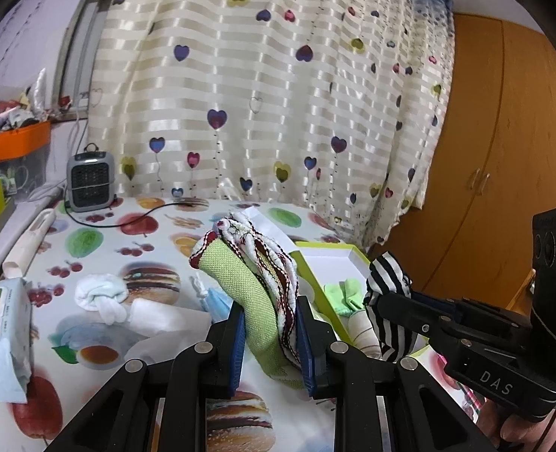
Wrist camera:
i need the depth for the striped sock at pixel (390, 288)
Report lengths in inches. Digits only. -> 5
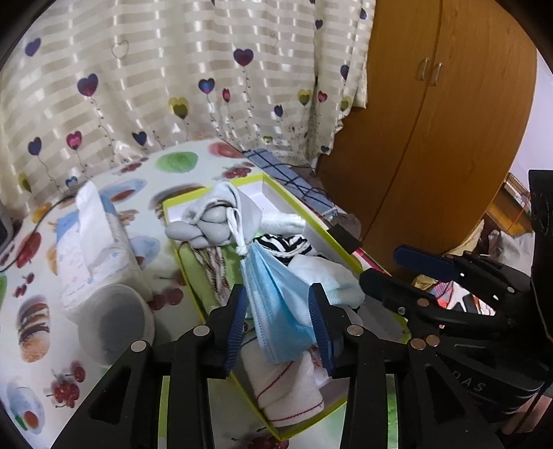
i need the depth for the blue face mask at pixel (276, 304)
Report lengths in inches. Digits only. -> 5
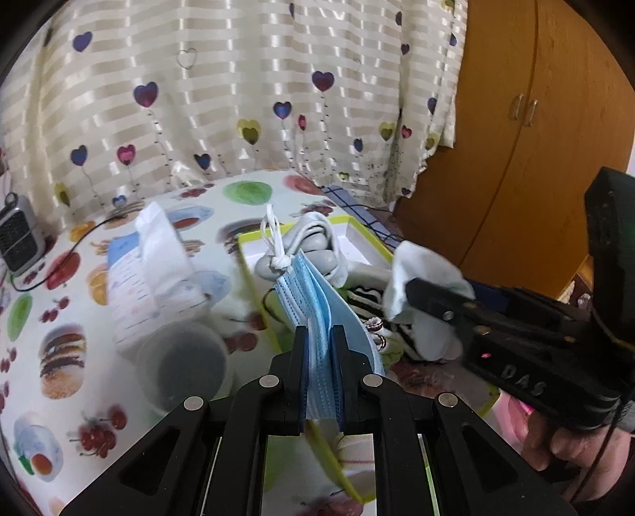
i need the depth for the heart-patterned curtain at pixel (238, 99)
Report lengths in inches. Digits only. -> 18
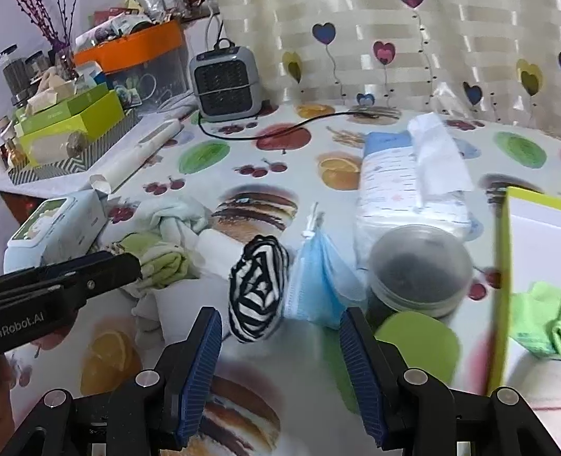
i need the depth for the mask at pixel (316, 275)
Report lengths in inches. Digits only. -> 9
